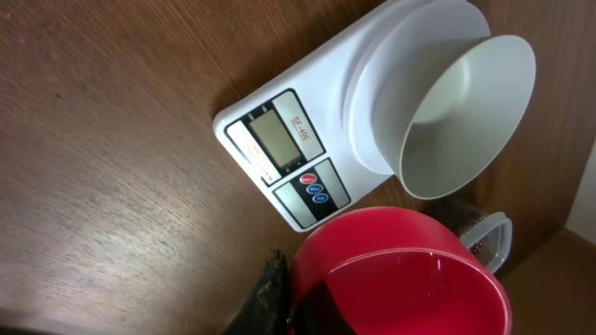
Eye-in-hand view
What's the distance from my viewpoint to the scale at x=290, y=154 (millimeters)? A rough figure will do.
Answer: Its depth is about 237 mm.
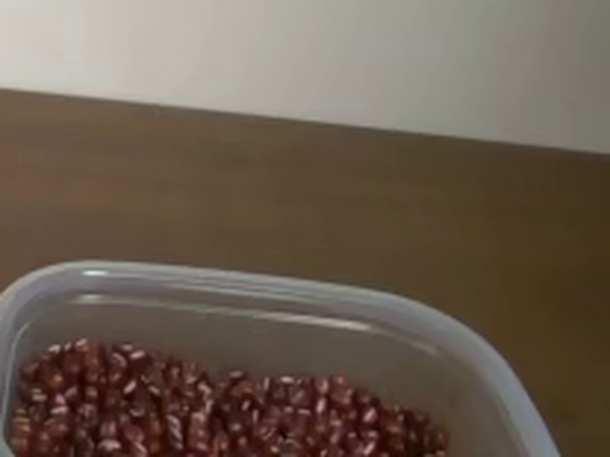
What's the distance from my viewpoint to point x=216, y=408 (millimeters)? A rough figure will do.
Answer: Its depth is about 301 mm.
